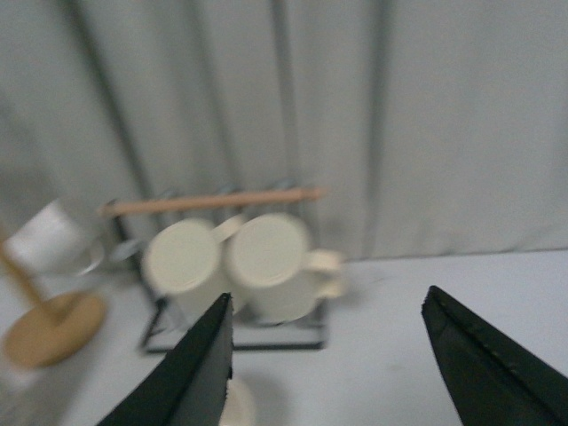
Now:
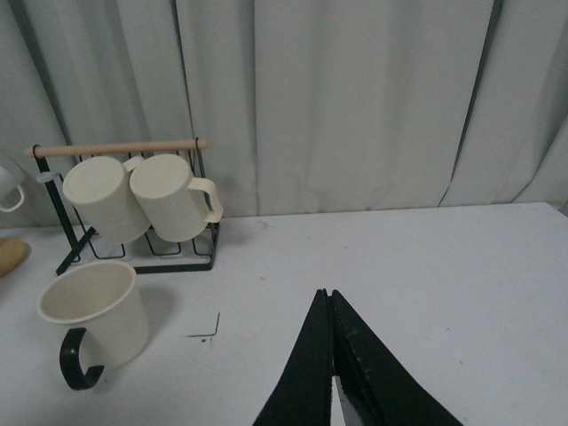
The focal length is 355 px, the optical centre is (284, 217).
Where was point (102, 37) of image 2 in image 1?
[182, 61]
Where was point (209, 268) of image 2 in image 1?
[322, 347]
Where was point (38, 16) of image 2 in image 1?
[105, 41]
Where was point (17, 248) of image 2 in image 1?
[93, 309]
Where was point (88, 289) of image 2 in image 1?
hidden
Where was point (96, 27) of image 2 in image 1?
[175, 49]
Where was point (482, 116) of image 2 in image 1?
out of view
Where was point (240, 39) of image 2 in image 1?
[370, 47]
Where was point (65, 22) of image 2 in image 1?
[137, 47]
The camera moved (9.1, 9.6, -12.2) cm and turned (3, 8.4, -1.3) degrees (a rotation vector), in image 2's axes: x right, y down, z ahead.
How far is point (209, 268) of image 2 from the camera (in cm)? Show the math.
Same point in image 1: (322, 347)
Lens distortion: small
Without the rotation = (322, 347) rotated by (-3, -8.4, 1.3) degrees = (267, 368)
Disparity in y = 368 - 268 = 100 px
Pixels from centre = 368 - 217 = 151 px
Depth = (focal length * move down - pixels from centre * move ahead) / disparity = (355 * 9.6 - 151 * (-12.2)) / 100 = (3408 - (-1842.2)) / 100 = 5250.2 / 100 = 52.5 cm
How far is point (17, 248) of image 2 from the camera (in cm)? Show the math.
Same point in image 1: (93, 309)
Lens distortion: small
Without the rotation = (93, 309) rotated by (-3, -8.4, 1.3) degrees = (13, 334)
Disparity in y = 334 - 248 = 86 px
Pixels from centre = 334 - 217 = 117 px
Depth = (focal length * move down - pixels from centre * move ahead) / disparity = (355 * 9.6 - 117 * (-12.2)) / 86 = (3408 - (-1427.4)) / 86 = 4835.4 / 86 = 56.2 cm
